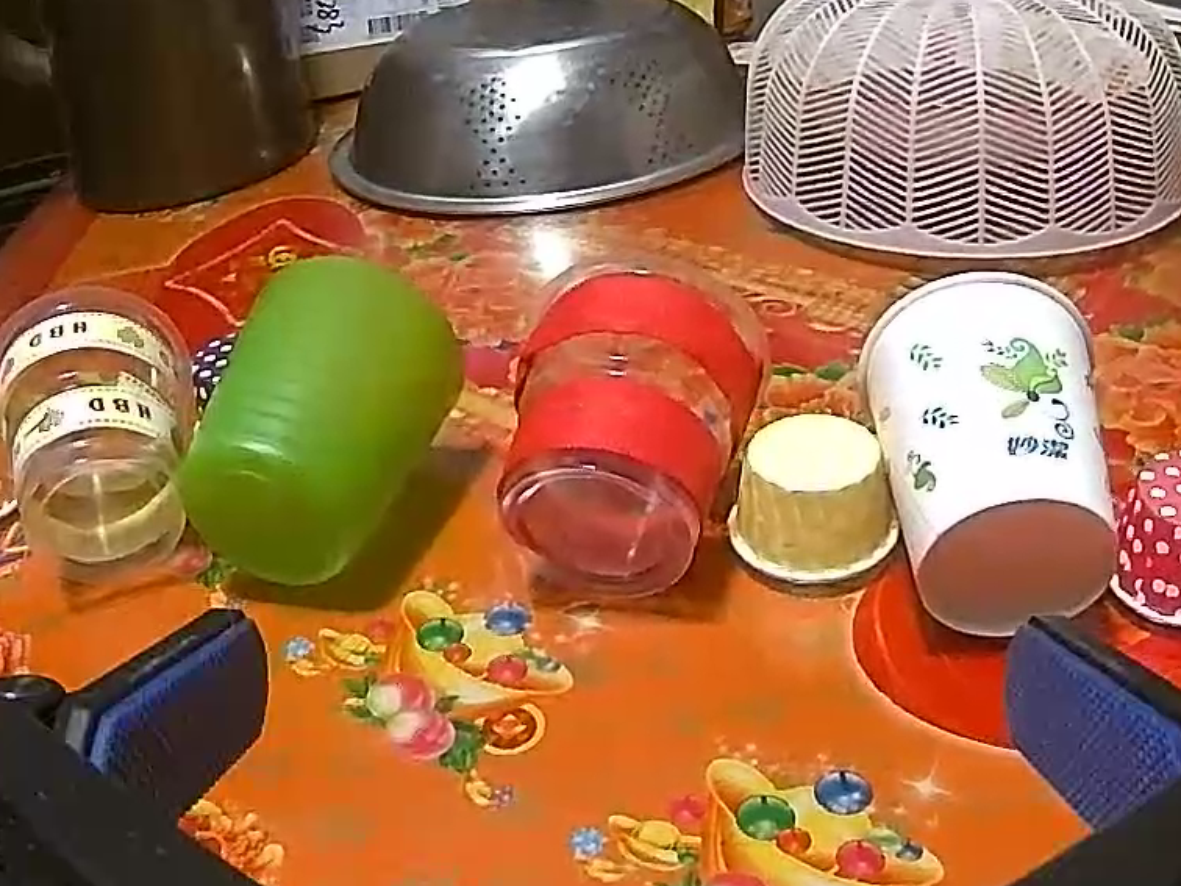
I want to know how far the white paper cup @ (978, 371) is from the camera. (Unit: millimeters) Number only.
276

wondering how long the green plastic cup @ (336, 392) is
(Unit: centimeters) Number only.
9.6

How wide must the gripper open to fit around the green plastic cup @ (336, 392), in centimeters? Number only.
6.0

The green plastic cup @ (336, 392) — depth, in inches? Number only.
12.1

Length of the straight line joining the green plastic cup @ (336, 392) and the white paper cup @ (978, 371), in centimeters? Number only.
16.7

